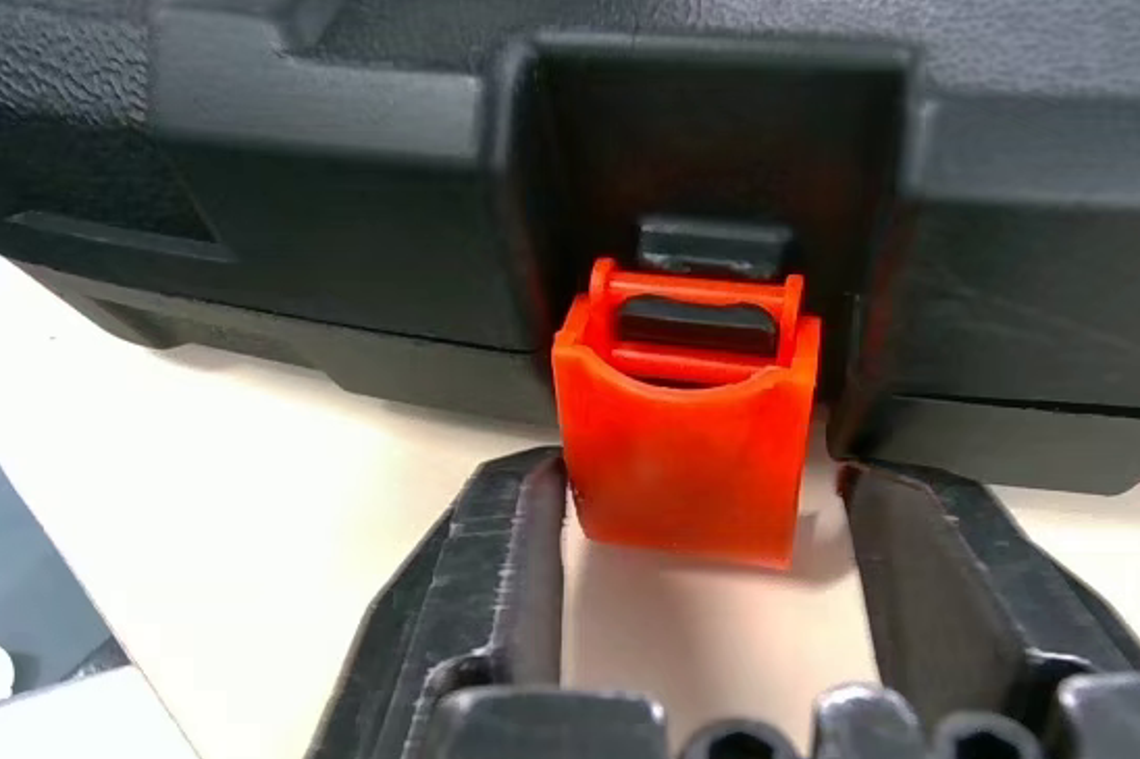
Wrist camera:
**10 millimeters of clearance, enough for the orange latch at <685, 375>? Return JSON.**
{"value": false}

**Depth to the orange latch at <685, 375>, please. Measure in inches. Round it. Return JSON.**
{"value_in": 3}

